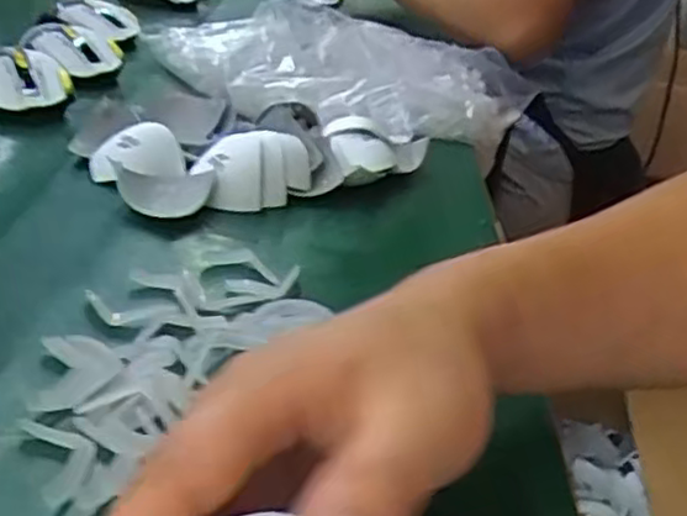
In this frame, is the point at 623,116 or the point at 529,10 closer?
the point at 529,10

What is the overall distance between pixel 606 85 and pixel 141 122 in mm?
648

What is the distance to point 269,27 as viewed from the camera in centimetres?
74.4

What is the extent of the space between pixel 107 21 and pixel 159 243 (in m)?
0.441

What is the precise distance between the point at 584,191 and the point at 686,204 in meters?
0.761

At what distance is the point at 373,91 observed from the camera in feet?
2.188

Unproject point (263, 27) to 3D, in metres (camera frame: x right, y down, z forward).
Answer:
(-0.073, -0.209, 0.745)

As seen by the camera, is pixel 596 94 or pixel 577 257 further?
pixel 596 94

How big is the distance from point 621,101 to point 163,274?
76.1cm

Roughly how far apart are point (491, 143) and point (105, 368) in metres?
0.496

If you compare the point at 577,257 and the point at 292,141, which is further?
the point at 292,141

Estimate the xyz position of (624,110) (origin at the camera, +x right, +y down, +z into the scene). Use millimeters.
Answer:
(357, -187, 1035)

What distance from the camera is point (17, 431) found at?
327 mm

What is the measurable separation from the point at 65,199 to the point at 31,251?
70mm

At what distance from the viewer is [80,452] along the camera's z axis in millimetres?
323

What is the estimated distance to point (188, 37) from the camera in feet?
2.449

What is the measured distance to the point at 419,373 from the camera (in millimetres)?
239

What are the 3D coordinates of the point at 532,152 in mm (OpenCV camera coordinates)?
(240, -134, 1039)

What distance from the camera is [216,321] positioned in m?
0.408

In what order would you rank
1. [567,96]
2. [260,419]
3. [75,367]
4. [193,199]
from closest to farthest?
1. [260,419]
2. [75,367]
3. [193,199]
4. [567,96]

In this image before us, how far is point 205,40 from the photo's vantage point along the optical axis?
0.743m

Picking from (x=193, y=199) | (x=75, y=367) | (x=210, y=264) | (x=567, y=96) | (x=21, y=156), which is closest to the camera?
(x=75, y=367)

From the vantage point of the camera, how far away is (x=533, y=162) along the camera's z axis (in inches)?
41.58
